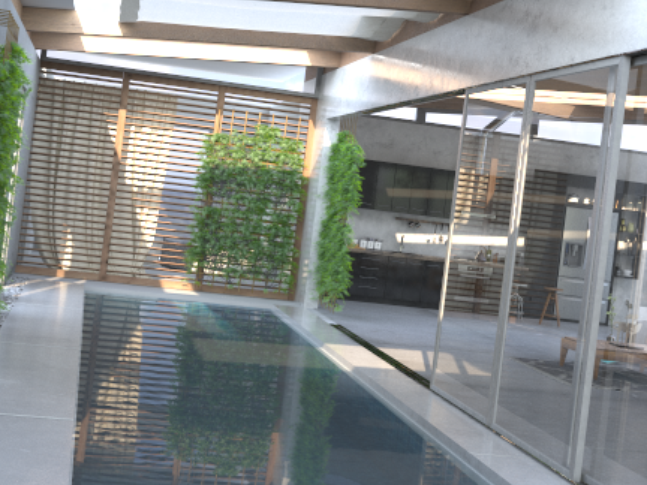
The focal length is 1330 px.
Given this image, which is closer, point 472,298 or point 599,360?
point 599,360

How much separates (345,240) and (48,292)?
391 cm

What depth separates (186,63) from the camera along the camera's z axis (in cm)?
1963

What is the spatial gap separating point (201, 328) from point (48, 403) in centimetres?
637

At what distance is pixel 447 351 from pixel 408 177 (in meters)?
10.3

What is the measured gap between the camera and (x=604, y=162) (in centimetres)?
845

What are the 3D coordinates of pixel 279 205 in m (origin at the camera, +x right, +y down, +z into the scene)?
(-0.65, -0.55, 19.84)

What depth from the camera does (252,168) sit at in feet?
64.9

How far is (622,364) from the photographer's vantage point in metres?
8.04

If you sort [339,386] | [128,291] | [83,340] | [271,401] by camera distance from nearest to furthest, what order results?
[271,401] < [339,386] < [83,340] < [128,291]

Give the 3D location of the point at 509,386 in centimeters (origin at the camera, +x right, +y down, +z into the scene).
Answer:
(138, 107, 981)

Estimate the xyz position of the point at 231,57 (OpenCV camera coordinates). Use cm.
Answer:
(-127, -256, 1839)

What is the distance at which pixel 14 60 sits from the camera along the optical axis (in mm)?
11118

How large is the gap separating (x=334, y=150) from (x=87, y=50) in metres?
3.71

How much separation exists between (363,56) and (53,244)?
5654mm

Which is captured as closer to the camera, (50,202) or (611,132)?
(611,132)

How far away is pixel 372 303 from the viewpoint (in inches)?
846

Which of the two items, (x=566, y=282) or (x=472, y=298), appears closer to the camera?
(x=566, y=282)

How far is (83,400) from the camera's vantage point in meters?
9.76

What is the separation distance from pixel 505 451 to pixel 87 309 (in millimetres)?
7976

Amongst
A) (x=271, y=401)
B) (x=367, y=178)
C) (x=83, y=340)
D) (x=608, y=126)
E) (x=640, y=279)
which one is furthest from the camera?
(x=367, y=178)

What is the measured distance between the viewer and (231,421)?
958cm

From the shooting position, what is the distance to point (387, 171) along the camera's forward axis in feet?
71.0
